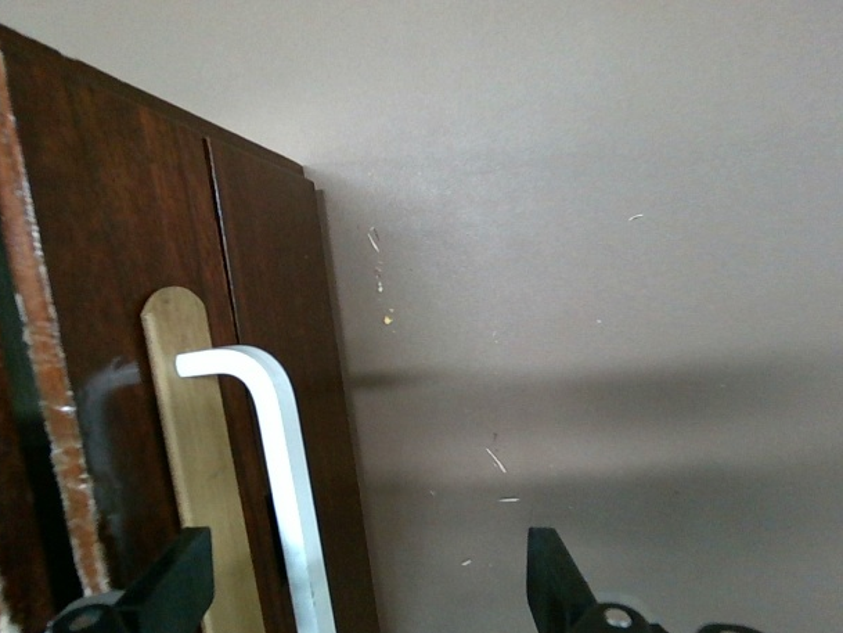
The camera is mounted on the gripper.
1. How far from the tips of my gripper is the white handle at pixel column 284, row 485?
Around 3.2 cm to the white handle at pixel column 284, row 485.
